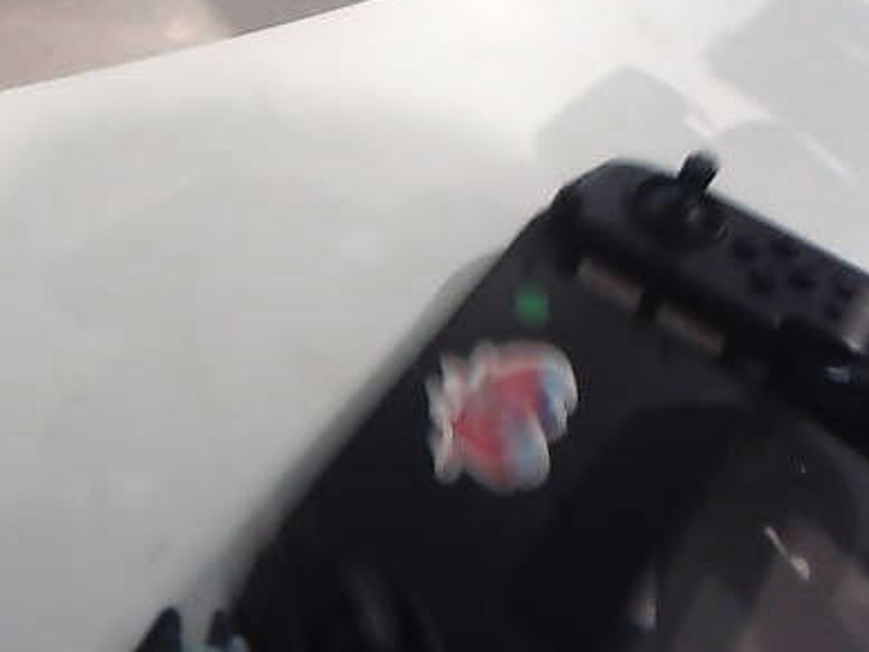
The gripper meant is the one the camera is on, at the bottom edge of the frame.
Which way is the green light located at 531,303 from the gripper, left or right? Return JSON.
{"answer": "right"}

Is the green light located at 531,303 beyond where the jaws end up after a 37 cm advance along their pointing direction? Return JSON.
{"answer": false}

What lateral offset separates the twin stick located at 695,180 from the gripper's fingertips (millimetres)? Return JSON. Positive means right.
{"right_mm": 136}

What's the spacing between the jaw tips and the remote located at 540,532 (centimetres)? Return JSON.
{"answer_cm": 18.0}

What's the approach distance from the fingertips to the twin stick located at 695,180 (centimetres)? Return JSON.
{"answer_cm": 22.9}

